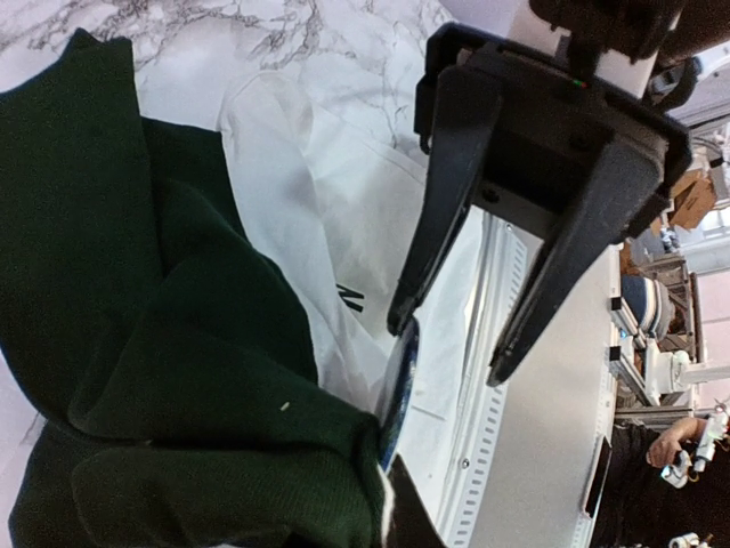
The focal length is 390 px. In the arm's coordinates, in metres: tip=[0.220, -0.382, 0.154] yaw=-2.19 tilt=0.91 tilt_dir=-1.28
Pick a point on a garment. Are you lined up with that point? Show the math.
Garment: pixel (126, 268)
Where the gripper would land, going straight down: (213, 409)
Gap right in the picture ≈ -0.054 m
Gap up in the picture ≈ 0.069 m
Picture right, in the arm's axes = (cos(yaw), sin(yaw)) = (cos(-2.19), sin(-2.19)) = (-0.580, -0.814)
Picture up, in the arm's axes = (-sin(yaw), cos(yaw)) = (0.814, -0.580)
Move = gap right × picture right + gap up × picture up = -0.054 × (-0.580, -0.814) + 0.069 × (0.814, -0.580) = (0.087, 0.004) m
New position = tip + move = (0.220, -0.382) + (0.087, 0.004) = (0.307, -0.378) m
Length of the move = √(0.087² + 0.004²) = 0.087 m
Lined up (within 0.02 m)? 0.087 ≥ 0.02, so no
